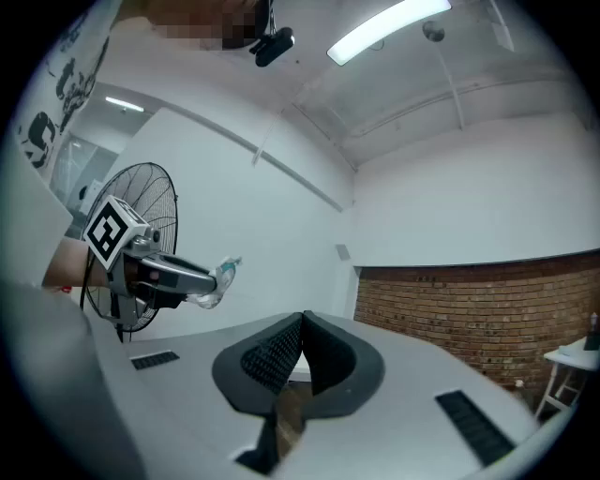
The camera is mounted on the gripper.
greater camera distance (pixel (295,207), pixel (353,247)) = pixel (353,247)
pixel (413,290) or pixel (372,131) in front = pixel (413,290)
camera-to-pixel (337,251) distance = 6.7 feet
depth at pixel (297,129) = 5.8 feet
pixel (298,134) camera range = 5.8 feet
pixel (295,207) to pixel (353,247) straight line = 3.5 feet
